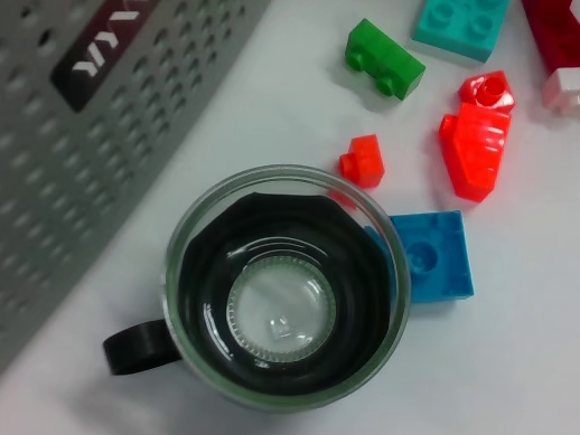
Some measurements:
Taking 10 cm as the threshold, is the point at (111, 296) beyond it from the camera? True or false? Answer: True
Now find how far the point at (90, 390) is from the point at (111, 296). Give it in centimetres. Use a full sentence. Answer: The distance from the point at (111, 296) to the point at (90, 390) is 3.4 cm.
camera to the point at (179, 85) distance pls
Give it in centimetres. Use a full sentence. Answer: The estimated depth of the point at (179, 85) from the camera is 22.2 cm.
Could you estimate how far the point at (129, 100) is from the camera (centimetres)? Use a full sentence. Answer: Seen from the camera, the point at (129, 100) lies at a depth of 19.4 cm.
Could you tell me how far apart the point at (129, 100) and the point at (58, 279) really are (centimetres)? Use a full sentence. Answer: The estimated distance from the point at (58, 279) to the point at (129, 100) is 6.7 cm.
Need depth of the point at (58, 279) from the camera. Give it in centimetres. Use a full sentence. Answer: Relative to the camera, the point at (58, 279) sits at a depth of 22.1 cm.
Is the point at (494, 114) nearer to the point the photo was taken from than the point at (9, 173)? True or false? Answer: False
